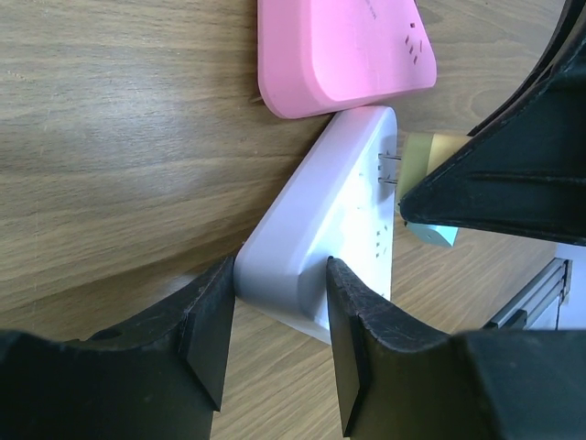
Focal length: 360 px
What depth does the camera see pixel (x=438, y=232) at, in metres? It's 0.266m away.
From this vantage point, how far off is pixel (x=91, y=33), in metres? Roughly 0.127m from the viewpoint.
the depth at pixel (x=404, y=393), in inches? 2.2in or so.
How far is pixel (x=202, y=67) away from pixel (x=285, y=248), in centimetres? Looks like 8.8cm.
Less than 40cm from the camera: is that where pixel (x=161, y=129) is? Yes.
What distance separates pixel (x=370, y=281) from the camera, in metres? I'd estimate 0.197m.
